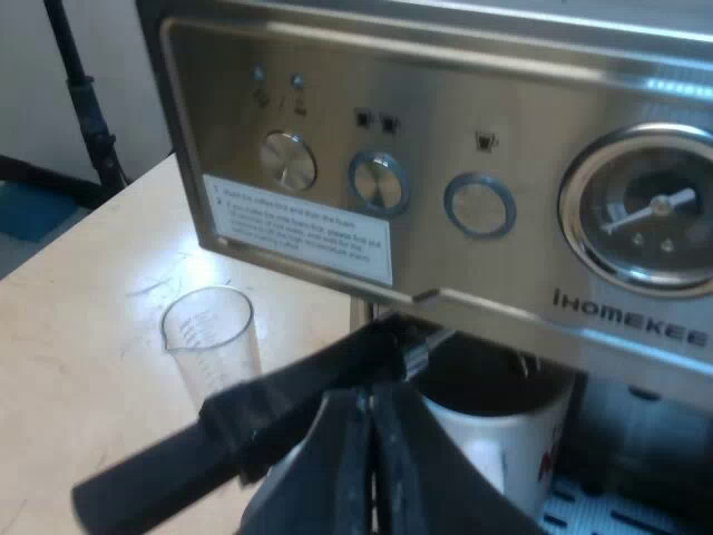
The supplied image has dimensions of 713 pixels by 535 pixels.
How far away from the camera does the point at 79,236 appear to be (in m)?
0.64

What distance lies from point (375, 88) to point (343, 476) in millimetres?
117

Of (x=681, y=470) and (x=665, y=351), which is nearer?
(x=665, y=351)

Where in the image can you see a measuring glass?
(210,334)

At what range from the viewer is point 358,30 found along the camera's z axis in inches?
6.65

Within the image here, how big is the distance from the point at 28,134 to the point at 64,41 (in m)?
0.97

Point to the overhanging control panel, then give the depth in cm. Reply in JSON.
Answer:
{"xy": [446, 123], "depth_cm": 17.2}

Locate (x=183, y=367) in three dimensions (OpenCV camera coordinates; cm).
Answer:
(-10.3, 4.9, 38.3)

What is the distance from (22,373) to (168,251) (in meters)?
0.16

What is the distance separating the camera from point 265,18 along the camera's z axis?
0.587 ft

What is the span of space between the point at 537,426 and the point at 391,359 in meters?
0.08

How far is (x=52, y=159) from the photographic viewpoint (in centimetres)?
188.1

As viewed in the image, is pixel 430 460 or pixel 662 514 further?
pixel 662 514

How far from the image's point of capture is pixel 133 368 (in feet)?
1.68

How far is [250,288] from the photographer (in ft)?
1.88

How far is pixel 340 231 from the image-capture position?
21.2cm

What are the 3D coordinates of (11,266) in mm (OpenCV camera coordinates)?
(-893, -33, 1728)

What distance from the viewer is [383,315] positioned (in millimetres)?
259

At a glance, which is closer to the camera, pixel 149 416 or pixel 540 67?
pixel 540 67
